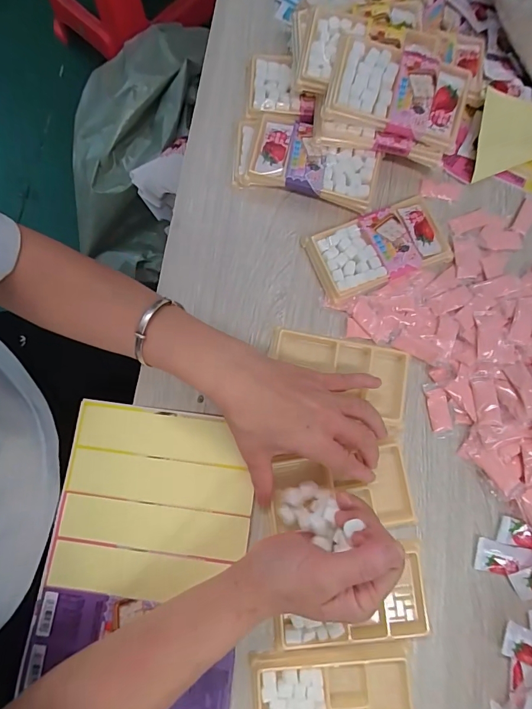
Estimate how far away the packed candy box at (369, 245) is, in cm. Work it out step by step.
Edge pixels: (316, 275), (436, 224)
Actual span ~ 13.1 cm
Span in pixels = sqrt((436 - 316)**2 + (275 - 224)**2) = 130 px
Focal length ~ 380 px
Distance from the camera = focal length * actual span / span in pixels = 380 * 13.1 / 130 = 38.3 cm
